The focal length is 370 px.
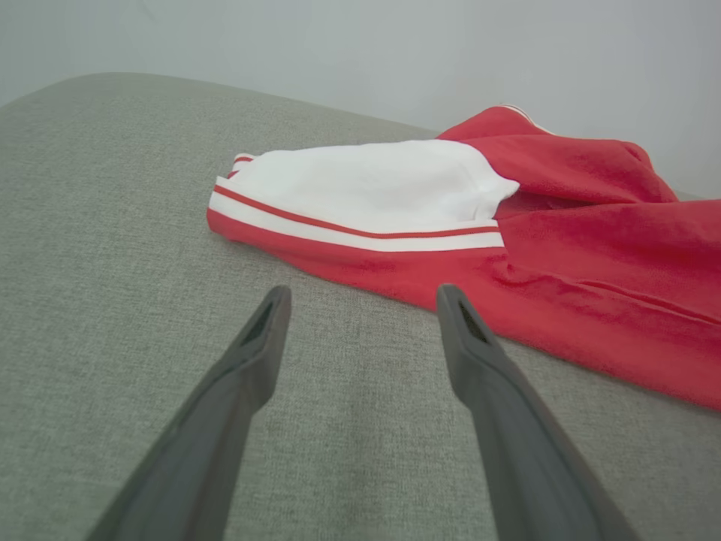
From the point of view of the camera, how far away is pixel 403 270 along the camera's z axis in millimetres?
190

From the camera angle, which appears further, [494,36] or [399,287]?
[494,36]

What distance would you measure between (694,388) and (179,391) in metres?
0.247

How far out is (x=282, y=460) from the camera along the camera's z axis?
132 millimetres

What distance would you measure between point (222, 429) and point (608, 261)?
0.793 feet

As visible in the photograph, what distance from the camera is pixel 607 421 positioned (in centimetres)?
16.9

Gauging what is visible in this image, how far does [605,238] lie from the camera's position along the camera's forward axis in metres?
0.227

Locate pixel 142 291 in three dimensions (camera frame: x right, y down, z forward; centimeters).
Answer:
(-9.8, 0.9, 16.3)

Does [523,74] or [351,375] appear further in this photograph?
[523,74]

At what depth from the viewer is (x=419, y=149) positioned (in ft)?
0.689

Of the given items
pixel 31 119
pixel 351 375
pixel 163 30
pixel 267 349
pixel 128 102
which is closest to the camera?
pixel 267 349

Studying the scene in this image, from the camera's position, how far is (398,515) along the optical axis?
12.8 centimetres

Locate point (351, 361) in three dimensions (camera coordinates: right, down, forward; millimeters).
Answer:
(-4, 39, 161)

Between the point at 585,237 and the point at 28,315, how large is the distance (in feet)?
0.959

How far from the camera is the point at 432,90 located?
565 millimetres

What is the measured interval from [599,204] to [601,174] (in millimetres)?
24

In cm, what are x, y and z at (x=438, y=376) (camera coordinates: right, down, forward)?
(3.4, 4.7, 16.4)

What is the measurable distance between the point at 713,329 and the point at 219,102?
1.294 feet

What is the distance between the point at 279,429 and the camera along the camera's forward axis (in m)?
0.139

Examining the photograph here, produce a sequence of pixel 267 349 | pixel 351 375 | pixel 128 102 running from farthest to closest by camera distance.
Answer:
pixel 128 102
pixel 351 375
pixel 267 349

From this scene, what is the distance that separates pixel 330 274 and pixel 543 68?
1.818ft

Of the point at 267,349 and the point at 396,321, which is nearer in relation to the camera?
the point at 267,349

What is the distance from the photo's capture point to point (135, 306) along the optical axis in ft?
0.517
